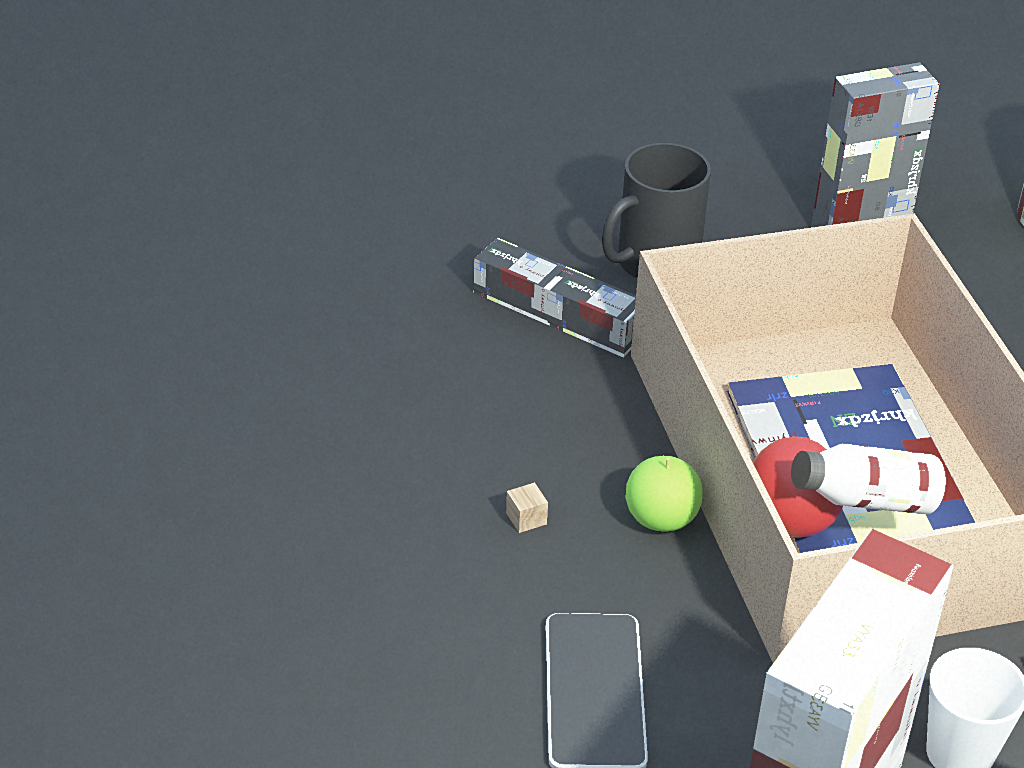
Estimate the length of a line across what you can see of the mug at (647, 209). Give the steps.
Actual size ≈ 9.1 cm
Endpoints: (613, 206), (705, 216)
Apparent size = √((705 − 613)² + (216 − 206)²) = 93 px
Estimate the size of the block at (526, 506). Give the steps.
Actual size ≈ 3.4 cm
Endpoints: (520, 487), (533, 527)
Apparent size = √((533 − 520)² + (527 − 487)²) = 42 px
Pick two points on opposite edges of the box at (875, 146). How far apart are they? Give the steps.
Actual size ≈ 9.9 cm
Endpoints: (825, 138), (924, 154)
Apparent size = √((924 − 825)² + (154 − 138)²) = 100 px
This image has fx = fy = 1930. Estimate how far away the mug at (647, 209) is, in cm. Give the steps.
Distance from the camera = focal length × actual size ÷ apparent size = 1930 × 9.1 ÷ 93 = 188.8 cm
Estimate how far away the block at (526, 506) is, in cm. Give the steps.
Distance from the camera = focal length × actual size ÷ apparent size = 1930 × 3.4 ÷ 42 = 156.2 cm
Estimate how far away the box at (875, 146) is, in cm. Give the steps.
Distance from the camera = focal length × actual size ÷ apparent size = 1930 × 9.9 ÷ 100 = 191.1 cm
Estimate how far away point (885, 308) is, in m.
1.803
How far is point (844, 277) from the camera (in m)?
1.763
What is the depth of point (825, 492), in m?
1.493
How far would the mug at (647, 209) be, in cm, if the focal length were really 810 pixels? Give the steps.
Distance from the camera = focal length × actual size ÷ apparent size = 810 × 9.1 ÷ 93 = 79.3 cm
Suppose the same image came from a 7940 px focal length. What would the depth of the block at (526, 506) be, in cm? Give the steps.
Distance from the camera = focal length × actual size ÷ apparent size = 7940 × 3.4 ÷ 42 = 642.8 cm
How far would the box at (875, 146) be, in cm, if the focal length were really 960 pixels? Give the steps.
Distance from the camera = focal length × actual size ÷ apparent size = 960 × 9.9 ÷ 100 = 95.0 cm
